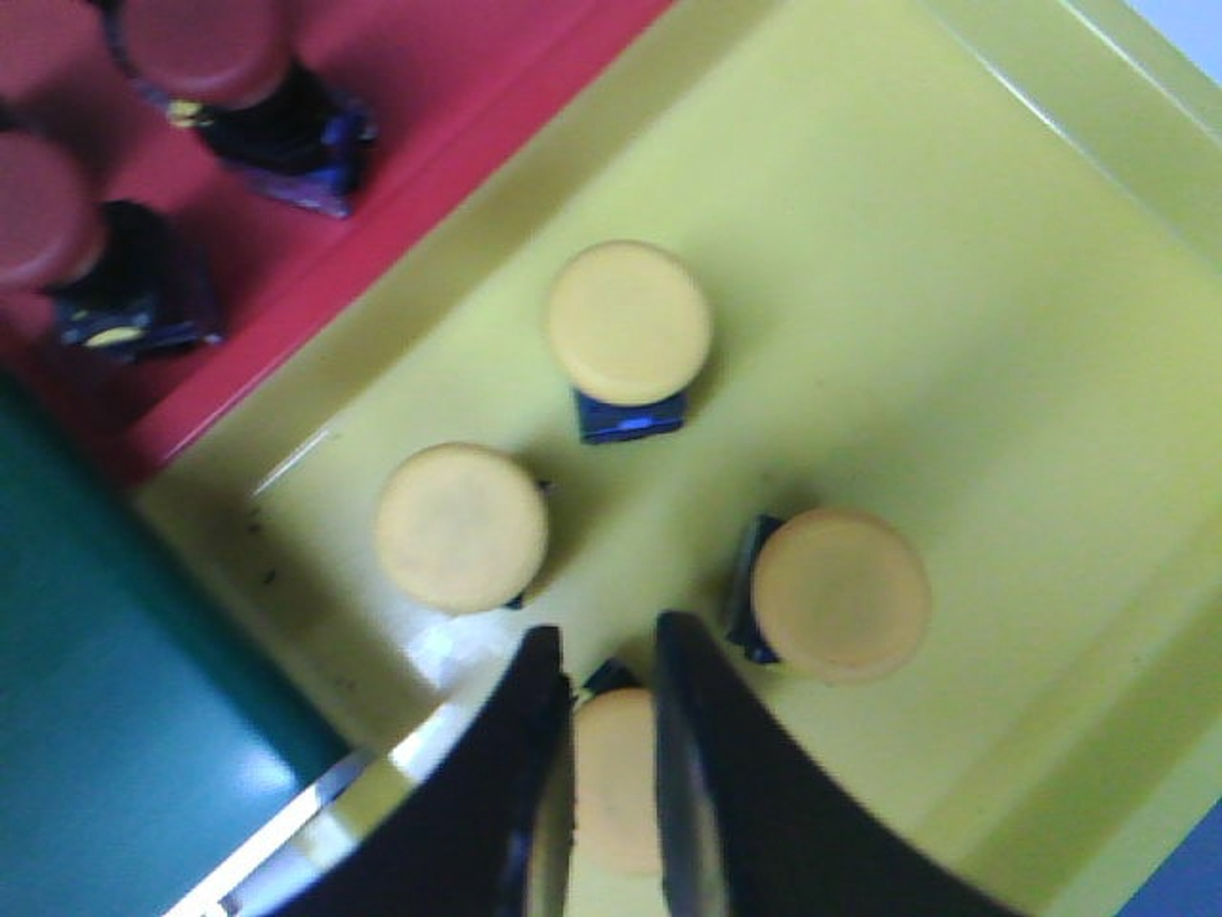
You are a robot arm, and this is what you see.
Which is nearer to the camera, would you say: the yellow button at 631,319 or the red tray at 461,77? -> yellow button
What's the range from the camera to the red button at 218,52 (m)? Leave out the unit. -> 0.219
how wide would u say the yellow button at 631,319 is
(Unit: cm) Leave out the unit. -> 3.7
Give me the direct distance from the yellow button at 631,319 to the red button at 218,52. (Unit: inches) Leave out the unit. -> 4.5
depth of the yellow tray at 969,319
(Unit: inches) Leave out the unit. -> 11.4
